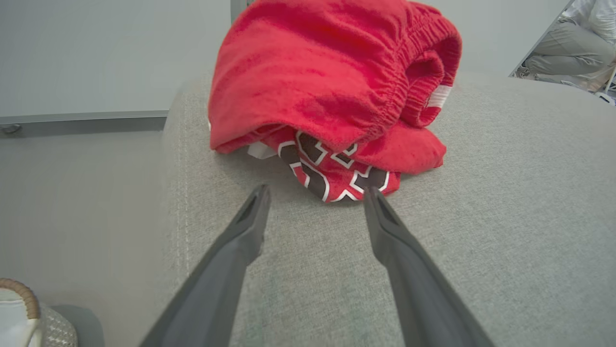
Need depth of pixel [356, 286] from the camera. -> Estimated at 142 millimeters.
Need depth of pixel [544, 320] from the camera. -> Estimated at 142 millimeters.
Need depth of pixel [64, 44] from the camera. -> Estimated at 425 millimeters.
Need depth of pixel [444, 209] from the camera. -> Estimated at 184 millimeters.
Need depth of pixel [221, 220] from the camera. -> Estimated at 171 millimeters.
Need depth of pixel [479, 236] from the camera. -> Estimated at 173 millimeters.
